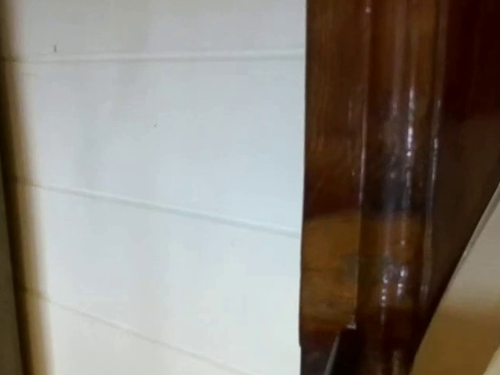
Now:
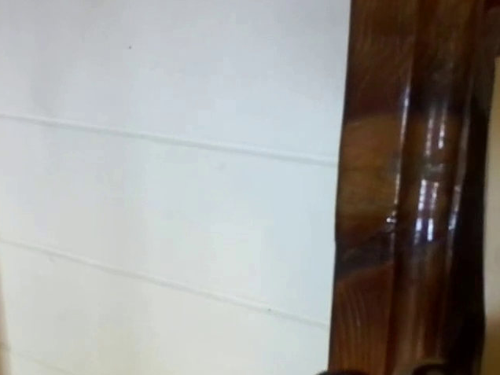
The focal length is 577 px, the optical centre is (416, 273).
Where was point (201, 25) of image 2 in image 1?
[216, 106]
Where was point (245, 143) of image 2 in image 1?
[255, 218]
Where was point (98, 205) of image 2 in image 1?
[130, 273]
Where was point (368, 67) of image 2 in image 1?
[324, 167]
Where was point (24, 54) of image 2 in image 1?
[71, 133]
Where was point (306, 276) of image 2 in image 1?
hidden
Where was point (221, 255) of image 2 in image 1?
[234, 326]
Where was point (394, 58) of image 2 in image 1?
[348, 159]
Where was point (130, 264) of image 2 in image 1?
[157, 330]
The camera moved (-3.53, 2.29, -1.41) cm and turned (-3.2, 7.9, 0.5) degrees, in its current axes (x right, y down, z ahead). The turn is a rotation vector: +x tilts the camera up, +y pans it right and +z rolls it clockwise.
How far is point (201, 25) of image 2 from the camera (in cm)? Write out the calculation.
Match in image 1: (216, 106)
Lens distortion: small
Without the rotation = (216, 106) rotated by (3.2, -7.9, -0.5) degrees = (115, 61)
Parallax in x = 115 − 201 = -86 px
Pixels from centre = 115 − 416 = -301 px
Depth = (focal length × move right − pixels from centre × move ahead) ÷ parallax = (577 × (-3.53) − (-301) × (-1.41)) ÷ (-86) = (-2036.81 − 424.41) ÷ (-86) = -2461.22 ÷ (-86) = 28.6 cm
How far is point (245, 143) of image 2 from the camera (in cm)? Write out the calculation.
Match in image 1: (255, 218)
Lens distortion: small
Without the rotation = (255, 218) rotated by (3.2, -7.9, -0.5) degrees = (163, 183)
Parallax in x = 163 − 245 = -82 px
Pixels from centre = 163 − 416 = -253 px
Depth = (focal length × move right − pixels from centre × move ahead) ÷ parallax = (577 × (-3.53) − (-253) × (-1.41)) ÷ (-82) = (-2036.81 − 356.73) ÷ (-82) = -2393.54 ÷ (-82) = 29.2 cm
